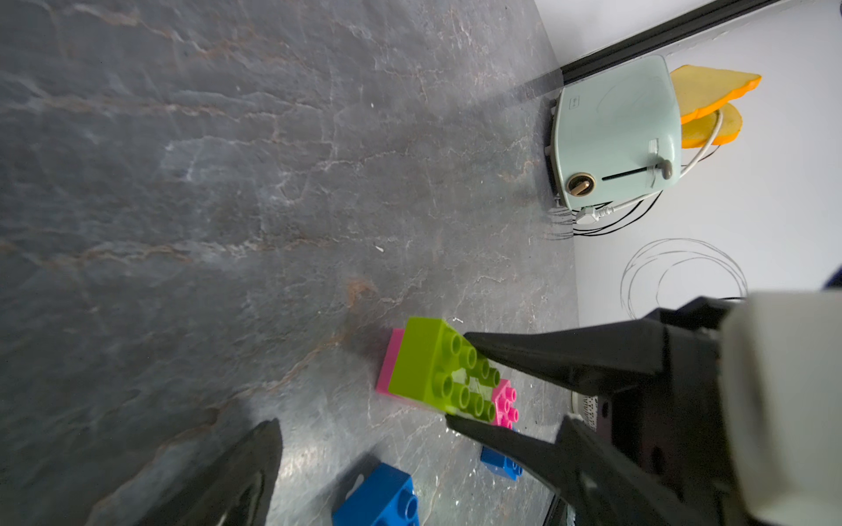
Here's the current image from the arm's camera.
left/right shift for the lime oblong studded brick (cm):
right by 0.8
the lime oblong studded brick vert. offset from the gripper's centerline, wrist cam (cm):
up by 0.3
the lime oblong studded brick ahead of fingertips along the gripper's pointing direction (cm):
3.1
